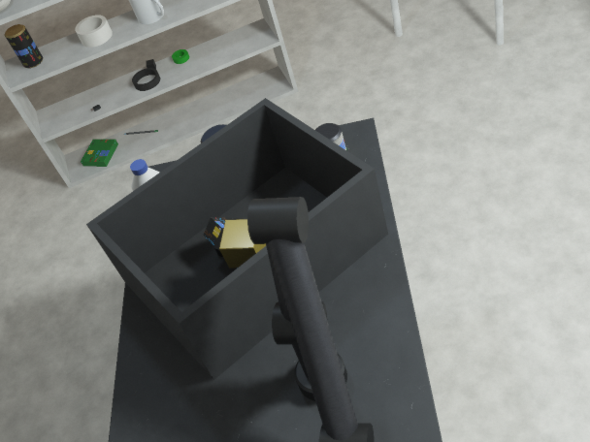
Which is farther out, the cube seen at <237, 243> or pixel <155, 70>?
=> pixel <155, 70>
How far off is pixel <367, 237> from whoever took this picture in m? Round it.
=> around 1.3 metres
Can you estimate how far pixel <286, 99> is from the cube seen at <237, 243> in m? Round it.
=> around 1.6 metres
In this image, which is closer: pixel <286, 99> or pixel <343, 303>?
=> pixel <343, 303>
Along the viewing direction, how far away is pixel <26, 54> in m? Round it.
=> around 2.4 metres
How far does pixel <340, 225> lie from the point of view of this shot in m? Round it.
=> around 1.3 metres
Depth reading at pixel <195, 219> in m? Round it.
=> around 1.4 metres
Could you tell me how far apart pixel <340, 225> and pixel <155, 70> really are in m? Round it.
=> around 1.5 metres
